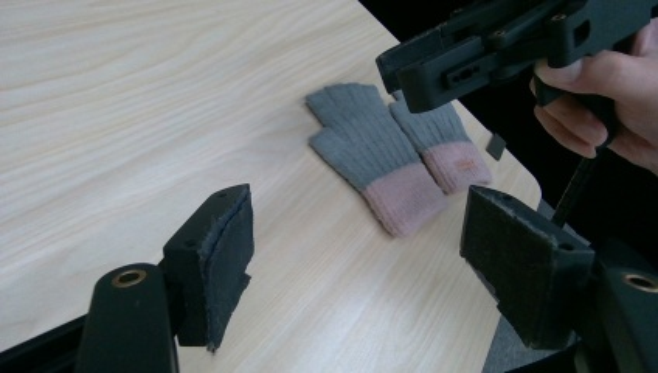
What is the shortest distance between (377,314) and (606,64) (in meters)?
0.199

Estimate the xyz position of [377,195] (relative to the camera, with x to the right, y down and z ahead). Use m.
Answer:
(0.040, 0.007, 0.278)

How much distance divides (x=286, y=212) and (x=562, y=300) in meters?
0.201

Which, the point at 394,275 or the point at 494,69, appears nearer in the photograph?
the point at 494,69

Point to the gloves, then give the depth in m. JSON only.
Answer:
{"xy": [394, 151], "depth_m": 0.320}

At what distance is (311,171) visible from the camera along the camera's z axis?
28.1 cm

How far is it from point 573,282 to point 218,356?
0.184 metres

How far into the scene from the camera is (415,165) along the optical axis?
1.051ft

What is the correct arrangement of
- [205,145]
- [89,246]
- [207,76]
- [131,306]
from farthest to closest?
[207,76] → [205,145] → [89,246] → [131,306]

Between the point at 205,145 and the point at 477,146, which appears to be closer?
the point at 205,145

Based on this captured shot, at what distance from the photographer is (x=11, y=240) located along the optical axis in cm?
17.5

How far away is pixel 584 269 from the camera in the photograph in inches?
2.65

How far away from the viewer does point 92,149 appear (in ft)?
0.700

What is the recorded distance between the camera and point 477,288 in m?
0.300

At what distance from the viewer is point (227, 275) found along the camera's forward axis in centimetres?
8.2

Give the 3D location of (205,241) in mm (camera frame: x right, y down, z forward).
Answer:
(-26, 12, 72)

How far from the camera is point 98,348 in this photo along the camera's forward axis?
1.97 inches

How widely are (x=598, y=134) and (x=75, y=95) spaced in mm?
329
